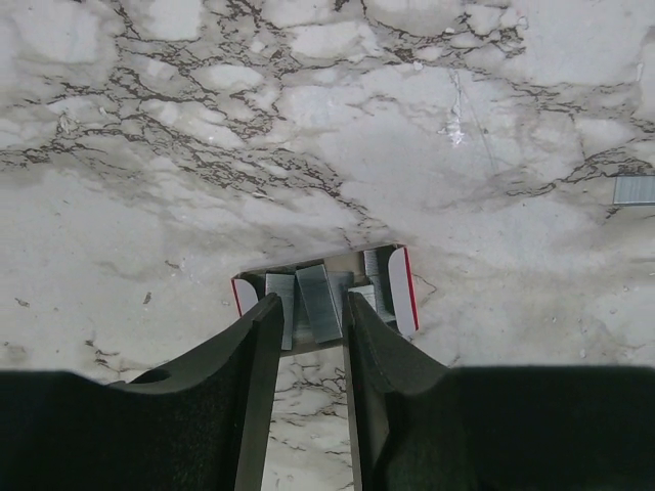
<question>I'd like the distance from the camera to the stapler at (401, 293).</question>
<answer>Roughly 172 millimetres</answer>
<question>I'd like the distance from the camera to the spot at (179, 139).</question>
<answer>Roughly 162 millimetres</answer>
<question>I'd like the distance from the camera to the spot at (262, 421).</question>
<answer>Roughly 103 millimetres</answer>
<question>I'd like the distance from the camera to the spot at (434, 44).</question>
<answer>Roughly 156 millimetres</answer>
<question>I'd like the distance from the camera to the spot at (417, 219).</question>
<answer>Roughly 172 millimetres</answer>
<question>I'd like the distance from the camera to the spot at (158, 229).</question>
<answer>Roughly 170 millimetres</answer>
